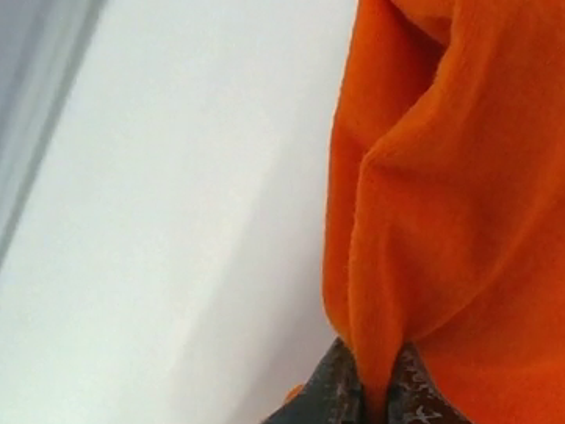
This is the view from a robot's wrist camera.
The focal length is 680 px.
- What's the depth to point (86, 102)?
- 26.1 cm
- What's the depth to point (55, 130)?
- 27.1 cm
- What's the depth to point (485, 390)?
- 14.8 cm
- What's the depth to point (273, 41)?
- 22.4 cm
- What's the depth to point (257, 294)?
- 23.2 cm
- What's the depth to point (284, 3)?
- 22.1 cm
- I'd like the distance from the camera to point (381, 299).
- 12.4 cm
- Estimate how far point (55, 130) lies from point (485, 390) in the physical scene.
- 19.2 cm
